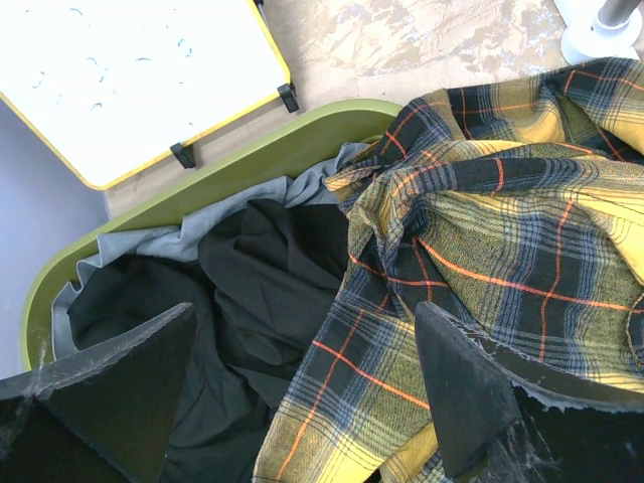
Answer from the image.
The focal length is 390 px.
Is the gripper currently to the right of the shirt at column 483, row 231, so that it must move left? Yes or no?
no
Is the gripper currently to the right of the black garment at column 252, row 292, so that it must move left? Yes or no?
yes
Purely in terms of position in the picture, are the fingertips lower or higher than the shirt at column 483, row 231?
In the picture, the fingertips appear lower than the shirt at column 483, row 231.
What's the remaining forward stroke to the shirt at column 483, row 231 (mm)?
47 mm more.
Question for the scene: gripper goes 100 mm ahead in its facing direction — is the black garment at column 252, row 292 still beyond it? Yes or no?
no
